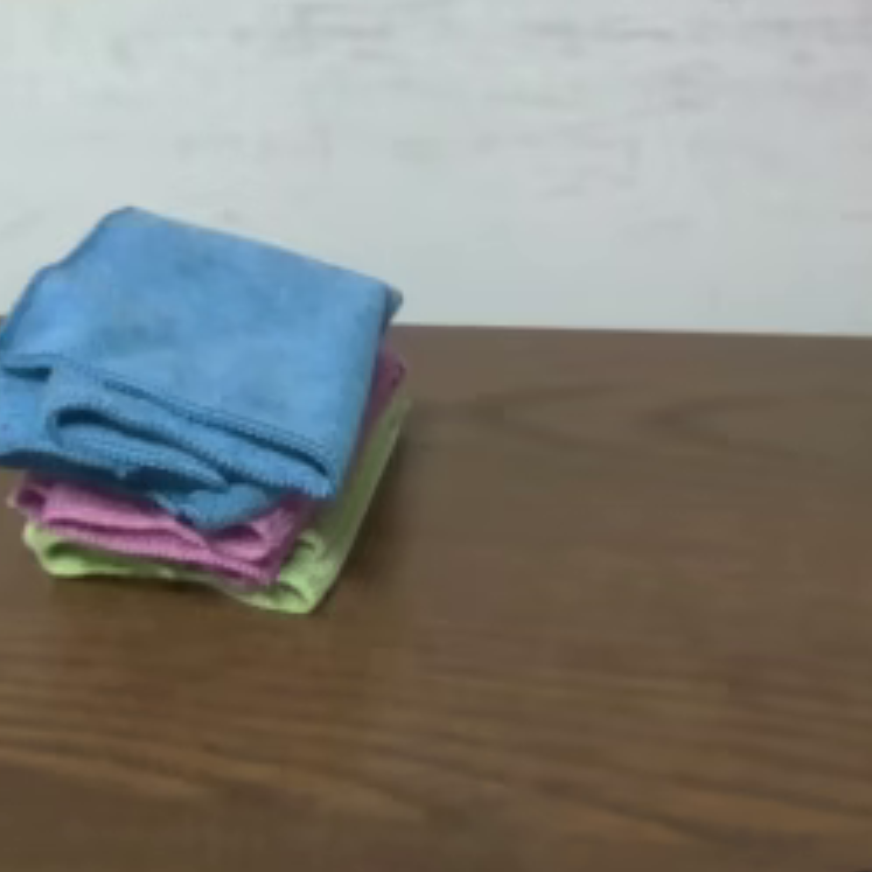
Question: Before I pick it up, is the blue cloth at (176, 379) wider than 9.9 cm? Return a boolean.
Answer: true

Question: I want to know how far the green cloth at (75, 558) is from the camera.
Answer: 43 cm

